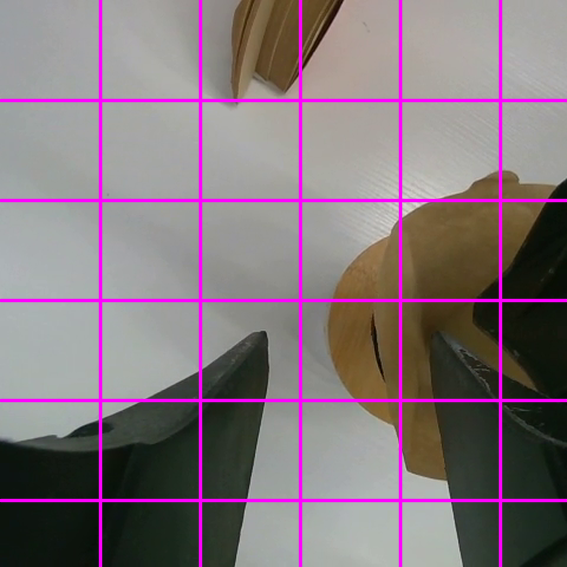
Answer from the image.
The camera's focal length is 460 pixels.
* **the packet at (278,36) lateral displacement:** 5.2 cm to the left
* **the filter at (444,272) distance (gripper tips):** 5.5 cm
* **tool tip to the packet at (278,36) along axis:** 27.5 cm
